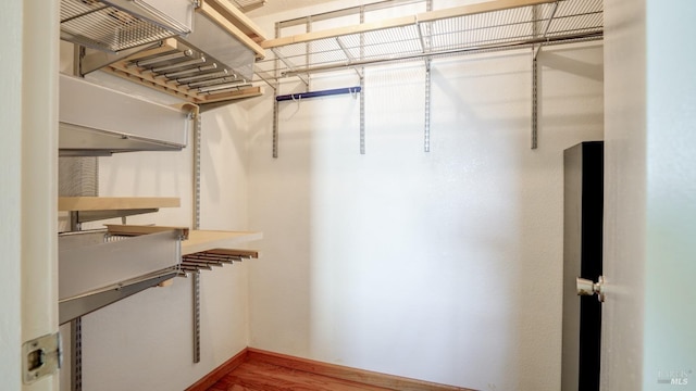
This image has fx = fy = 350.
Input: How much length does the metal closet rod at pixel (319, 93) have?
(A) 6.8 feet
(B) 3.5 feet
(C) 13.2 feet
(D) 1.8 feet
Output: D
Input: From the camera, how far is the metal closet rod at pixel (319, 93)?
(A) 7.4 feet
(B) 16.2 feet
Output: A
